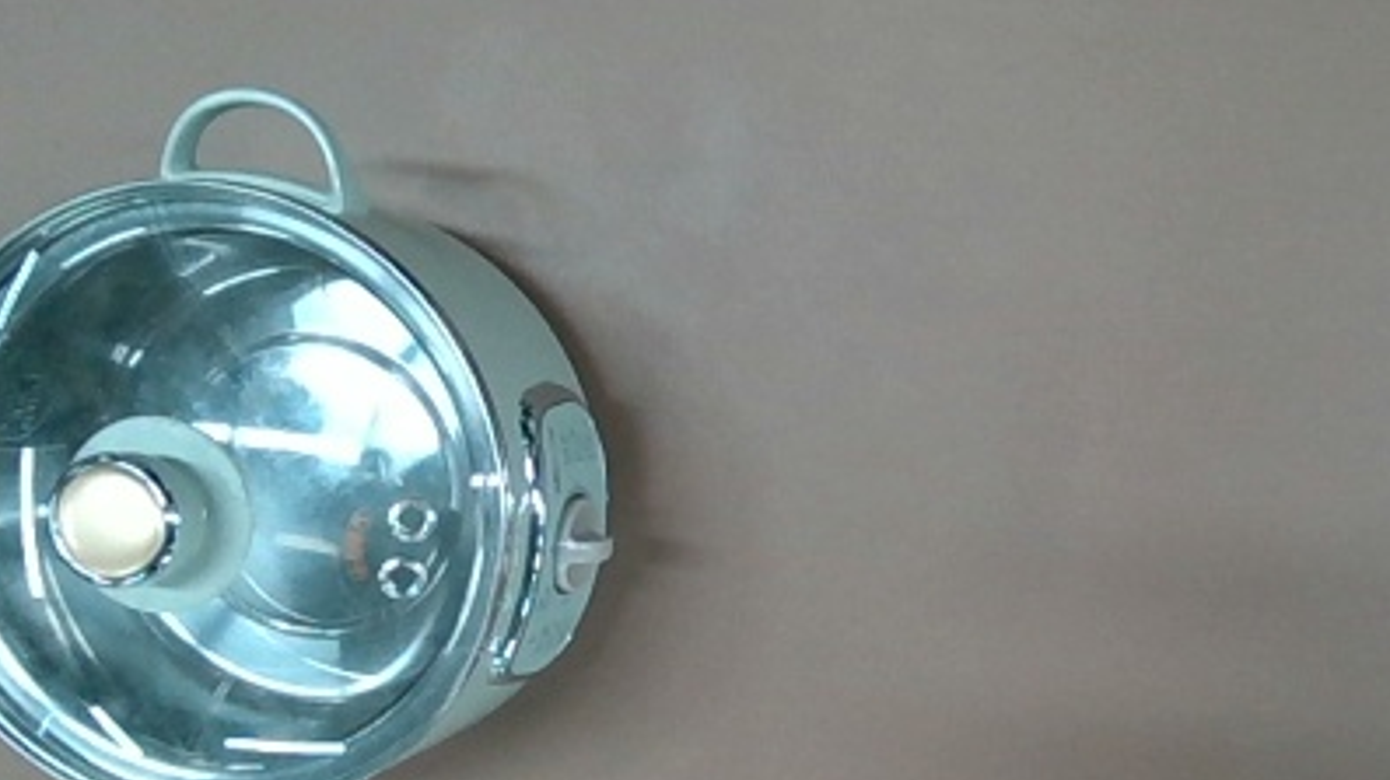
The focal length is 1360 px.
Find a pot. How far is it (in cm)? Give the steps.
Position in the image: (299, 582)
Endpoints: (43, 217), (425, 744)
Size in the image = sqrt((425 - 43)^2 + (744 - 217)^2) = 651 px
Actual size ≈ 24.0 cm
Distance = focal length * actual size / size in the image = 1360 * 24.0 / 651 = 50.1 cm
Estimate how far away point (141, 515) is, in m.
0.449
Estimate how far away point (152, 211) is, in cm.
49.6
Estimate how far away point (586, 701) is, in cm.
64.7
